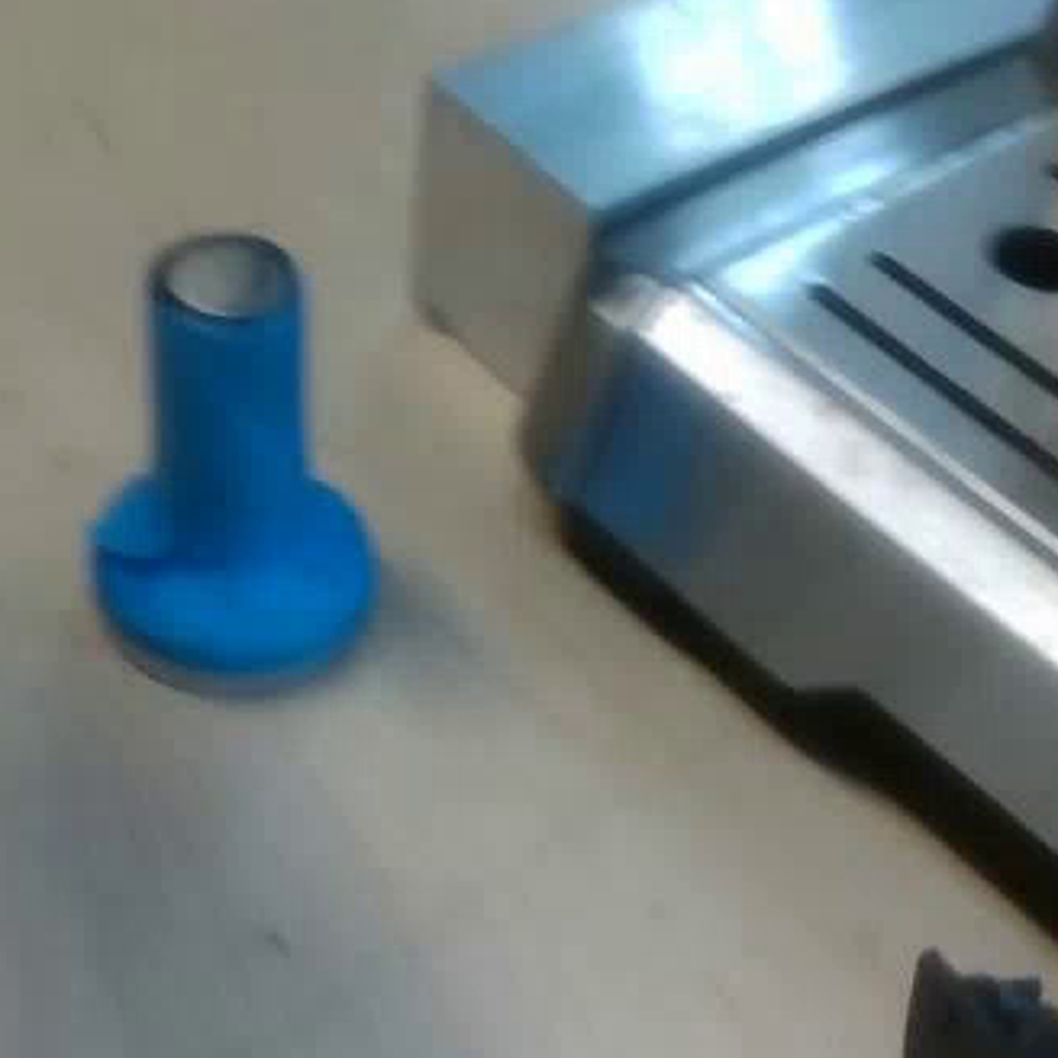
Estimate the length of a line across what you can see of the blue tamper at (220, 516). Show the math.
Physical size: about 7.1 cm
Edge pixels: (154, 267), (263, 679)
Size in pixels = sqrt((263 - 154)^2 + (679 - 267)^2) = 426 px
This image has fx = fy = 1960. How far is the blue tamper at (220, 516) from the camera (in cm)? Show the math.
Distance = focal length * physical size / size in pixels = 1960 * 7.1 / 426 = 32.7 cm
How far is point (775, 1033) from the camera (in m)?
0.304
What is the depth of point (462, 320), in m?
0.401
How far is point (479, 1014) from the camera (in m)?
0.303
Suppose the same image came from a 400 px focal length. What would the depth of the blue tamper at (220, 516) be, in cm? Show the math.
Distance = focal length * physical size / size in pixels = 400 * 7.1 / 426 = 6.7 cm
